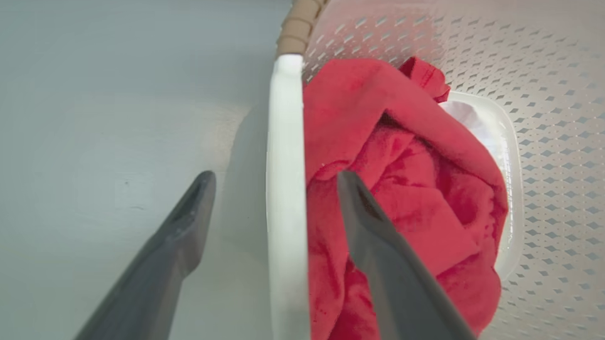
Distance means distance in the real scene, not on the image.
1. How far is point 9,217 away from point 53,335? A rough figure will do.
approximately 3 in
2. Identify the one closer to the camera: point 208,108 or point 105,249.
point 105,249
3. What distance separates point 9,217 from the camera? A rough figure will do.
approximately 7 in
4. Point 32,288 is how far from the camera? A rough figure will do.
approximately 7 in
5. How far away from the viewer does point 53,335 sit? A rough figure will do.
approximately 7 in
6. From the camera's point of view, is point 80,181 more than 4 in away?
yep
7. What is the distance between point 13,310 and point 208,108, measured point to point? A rough figure will do.
approximately 7 in
8. Report the depth value at point 13,310. A rough figure will do.
approximately 7 in
